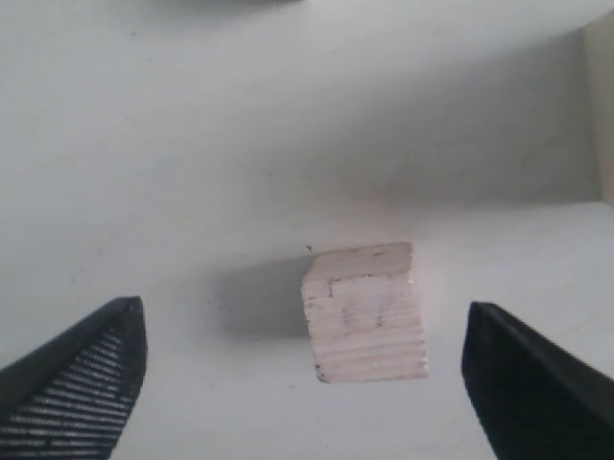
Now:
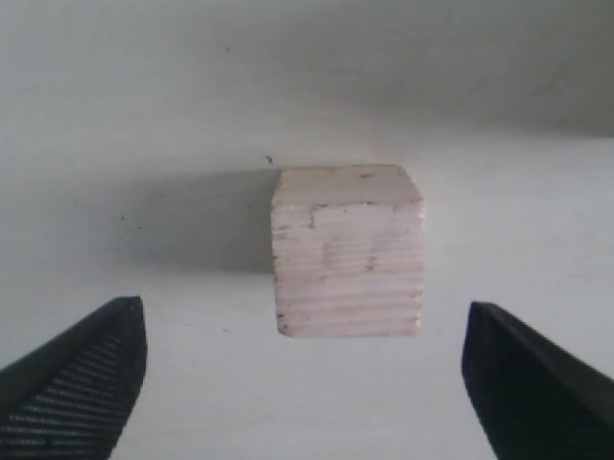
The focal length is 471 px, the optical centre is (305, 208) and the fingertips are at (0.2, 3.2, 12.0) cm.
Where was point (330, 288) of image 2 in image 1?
[352, 342]
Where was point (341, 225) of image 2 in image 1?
[352, 293]
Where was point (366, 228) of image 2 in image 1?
[370, 294]
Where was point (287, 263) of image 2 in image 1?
[317, 324]
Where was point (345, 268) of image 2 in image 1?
[361, 326]
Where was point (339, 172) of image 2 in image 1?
[359, 253]
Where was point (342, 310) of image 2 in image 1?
[364, 359]
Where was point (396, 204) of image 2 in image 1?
[390, 274]
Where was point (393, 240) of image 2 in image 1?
[393, 301]
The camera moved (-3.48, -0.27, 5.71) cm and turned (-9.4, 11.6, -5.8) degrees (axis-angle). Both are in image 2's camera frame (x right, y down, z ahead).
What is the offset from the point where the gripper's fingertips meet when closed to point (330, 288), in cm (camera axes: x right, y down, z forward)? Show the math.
Match in image 1: (352, 342)
Lens distortion: small
Without the rotation = (352, 342) rotated by (9.4, -11.6, 5.8) degrees = (247, 261)
Parallax in x = 247 - 330 = -83 px
Pixels from centre = 247 - 305 = -58 px
Depth = (focal length * move right - pixels from centre * move ahead) / parallax = (471 * (-3.48) - (-58) * 5.71) / (-83) = (-1639.08 - (-331.18)) / (-83) = -1307.9 / (-83) = 15.8 cm
Right of the camera = (x - centre x) * depth / focal length = (330 - 305) * 15.8 / 471 = 0.8 cm
Down from the camera = (y - centre y) * depth / focal length = (288 - 208) * 15.8 / 471 = 2.7 cm
From the fingertips = (right, down, depth) - fingertips = (0.8, 2.7, 15.8) - (0.2, 3.2, 12.0) = (0.6, -0.5, 3.8) cm
Is that point where the fingertips would close? no
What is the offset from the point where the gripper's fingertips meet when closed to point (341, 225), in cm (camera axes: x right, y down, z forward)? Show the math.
Match in image 1: (352, 293)
Lens distortion: small
Without the rotation = (352, 293) rotated by (9.4, -11.6, 5.8) degrees = (251, 214)
Parallax in x = 251 - 341 = -90 px
Pixels from centre = 251 - 305 = -54 px
Depth = (focal length * move right - pixels from centre * move ahead) / parallax = (471 * (-3.48) - (-54) * 5.71) / (-90) = (-1639.08 - (-308.34)) / (-90) = -1330.74 / (-90) = 14.8 cm
Right of the camera = (x - centre x) * depth / focal length = (341 - 305) * 14.8 / 471 = 1.1 cm
Down from the camera = (y - centre y) * depth / focal length = (225 - 208) * 14.8 / 471 = 0.5 cm
From the fingertips = (right, down, depth) - fingertips = (1.1, 0.5, 14.8) - (0.2, 3.2, 12.0) = (0.9, -2.7, 2.8) cm
Is that point where the fingertips would close? no
